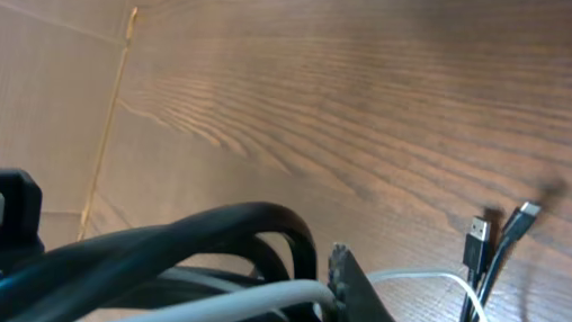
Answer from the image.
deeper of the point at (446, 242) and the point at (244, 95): the point at (244, 95)
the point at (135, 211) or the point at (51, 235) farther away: the point at (51, 235)
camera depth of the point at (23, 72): 689 millimetres
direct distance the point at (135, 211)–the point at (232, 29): 356 millimetres
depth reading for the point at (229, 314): 64 millimetres
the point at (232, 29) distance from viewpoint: 489 millimetres
